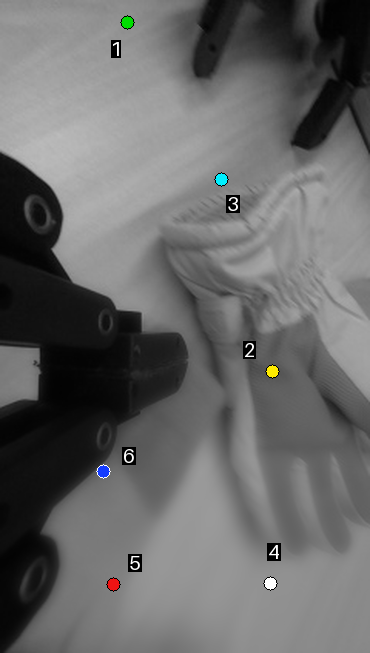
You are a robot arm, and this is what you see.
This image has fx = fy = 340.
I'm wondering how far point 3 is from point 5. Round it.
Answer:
21 cm.
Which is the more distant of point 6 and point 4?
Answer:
Point 4.
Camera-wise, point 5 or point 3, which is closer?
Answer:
Point 5.
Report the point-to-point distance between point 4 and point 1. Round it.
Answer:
31 cm.
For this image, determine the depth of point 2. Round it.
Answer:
15 cm.
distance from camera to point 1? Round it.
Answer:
17 cm.
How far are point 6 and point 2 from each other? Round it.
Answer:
9 cm.
